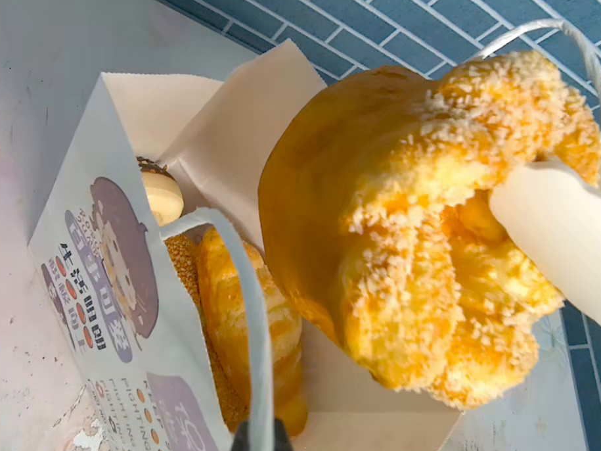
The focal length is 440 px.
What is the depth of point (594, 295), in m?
0.153
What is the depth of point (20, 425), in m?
0.351
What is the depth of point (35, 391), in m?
0.363
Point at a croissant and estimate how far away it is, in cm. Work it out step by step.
Pixel: (399, 265)
Endpoints: (372, 375), (461, 66)
Size in the image = sqrt((461 - 372)^2 + (375 - 66)^2) = 322 px
Physical size: about 9.3 cm
Depth = focal length * physical size / size in the image = 440 * 9.3 / 322 = 12.7 cm
